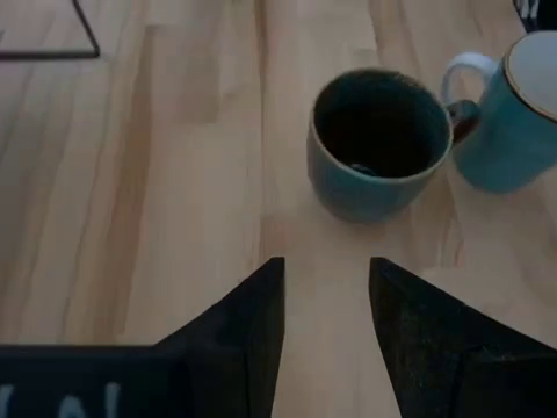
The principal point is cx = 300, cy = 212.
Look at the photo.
**Report the vector from the camera to the handle as three numbers in centimeters, with axes x right, y down, z forward.**
12.4, -7.8, 28.3

**Output the position of the dark mug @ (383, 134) relative to the camera: x, y, z in centimeters, axes x right, y down, z forward.**
7.2, -6.7, 32.1

